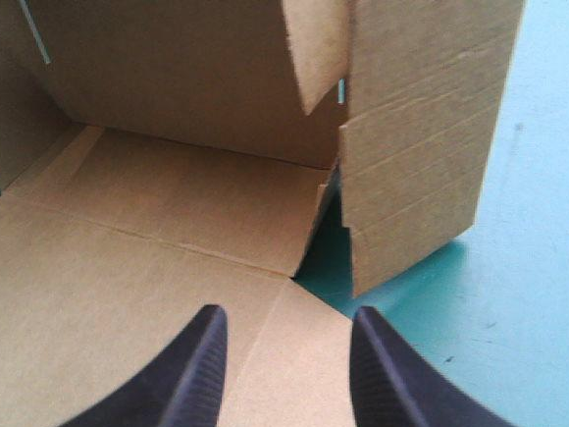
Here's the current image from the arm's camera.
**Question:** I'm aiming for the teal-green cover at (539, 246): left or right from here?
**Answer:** Right

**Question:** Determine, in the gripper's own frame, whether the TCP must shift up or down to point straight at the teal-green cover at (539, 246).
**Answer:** Down

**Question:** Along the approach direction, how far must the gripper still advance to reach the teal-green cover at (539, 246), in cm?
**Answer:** Roughly 18.0 cm

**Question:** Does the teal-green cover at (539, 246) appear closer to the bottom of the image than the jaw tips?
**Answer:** No

